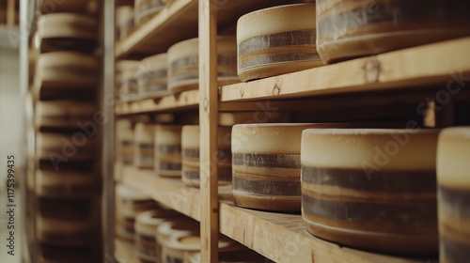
Of the small cheese round seen at (371,188) and the spot at pixel (277,46), which sits deeper in the scene?
(A) the small cheese round seen at (371,188)
(B) the spot at pixel (277,46)
(B) the spot at pixel (277,46)
what is distance between the spot at pixel (399,154) and the small cheese round seen at (371,188)
(A) 0.20m
(B) 0.10m
(C) 0.05m
(B) 0.10m
how far apart the spot at pixel (415,135) and the spot at pixel (383,14)
(A) 0.40m
(B) 0.13m
(C) 0.19m
(D) 0.28m
(D) 0.28m
Is the spot at pixel (383,14) less than 3m out from the lens?
(A) No
(B) Yes
(B) Yes
